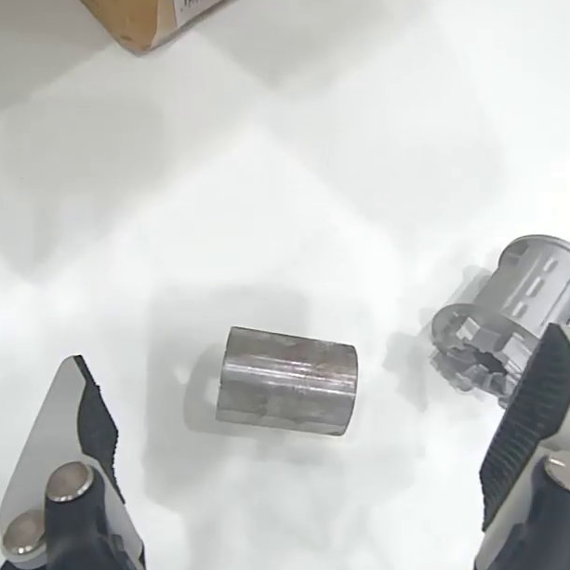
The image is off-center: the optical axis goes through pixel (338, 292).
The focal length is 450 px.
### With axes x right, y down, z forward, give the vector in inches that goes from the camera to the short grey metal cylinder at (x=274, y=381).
[-0.8, 1.0, 6.5]

